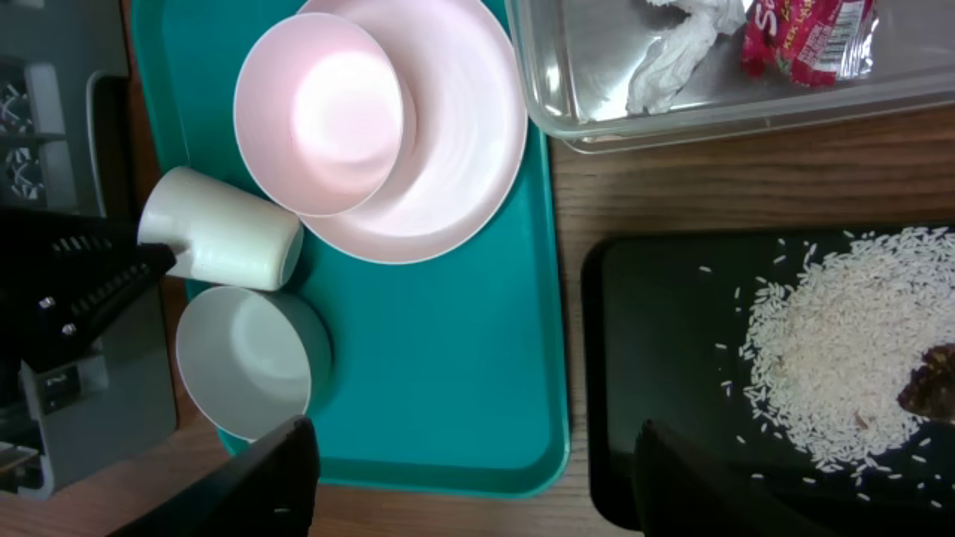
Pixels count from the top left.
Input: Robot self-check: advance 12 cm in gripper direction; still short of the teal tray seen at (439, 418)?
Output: Yes.
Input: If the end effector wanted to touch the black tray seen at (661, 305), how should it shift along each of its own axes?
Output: 11.8 cm right, 7.8 cm down, 19.8 cm forward.
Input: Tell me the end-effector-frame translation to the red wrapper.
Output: 16.0 cm right, 7.7 cm up, 18.6 cm forward.
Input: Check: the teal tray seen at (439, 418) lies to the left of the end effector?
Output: Yes.
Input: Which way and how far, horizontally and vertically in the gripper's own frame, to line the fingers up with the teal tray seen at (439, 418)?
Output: 2.7 cm left, 18.6 cm down.
